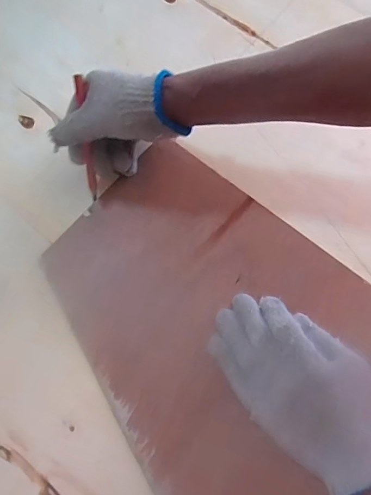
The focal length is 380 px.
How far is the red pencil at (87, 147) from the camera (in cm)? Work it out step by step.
Edges: (81, 74), (93, 201)
True size across the line of sight ~ 13.6 cm
Apparent size = sqrt((93 - 81)**2 + (201 - 74)**2) = 128 px
Depth = focal length * true size / apparent size = 380 * 13.6 / 128 = 40.4 cm
